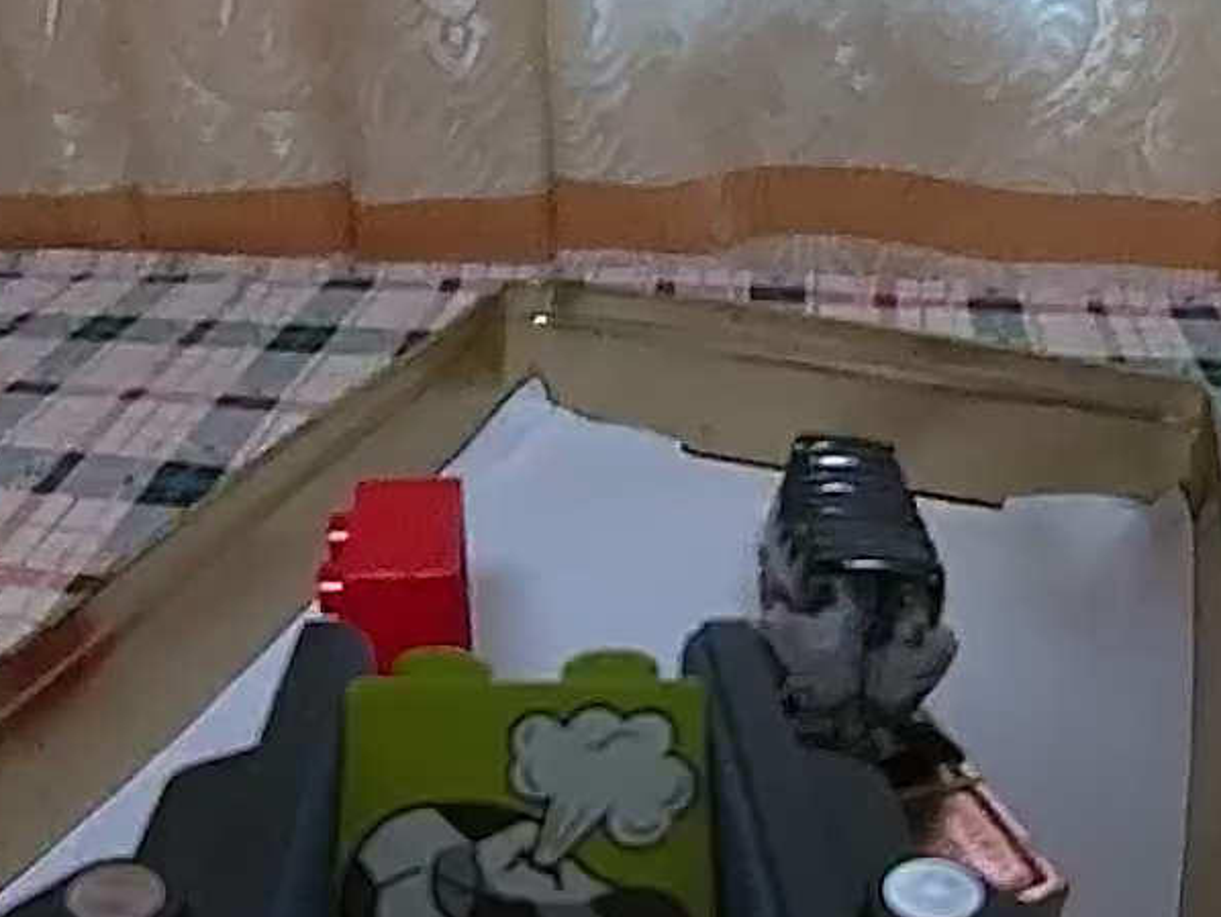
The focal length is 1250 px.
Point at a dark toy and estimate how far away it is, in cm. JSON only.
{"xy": [856, 603], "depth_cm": 17.8}
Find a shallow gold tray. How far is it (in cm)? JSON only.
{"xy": [233, 542], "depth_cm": 25.1}
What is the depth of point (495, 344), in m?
0.343
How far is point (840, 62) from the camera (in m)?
0.480
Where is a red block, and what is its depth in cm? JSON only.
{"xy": [401, 572], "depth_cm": 19.2}
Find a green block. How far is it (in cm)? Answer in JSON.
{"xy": [523, 909], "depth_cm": 9.1}
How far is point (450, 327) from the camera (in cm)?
32.2
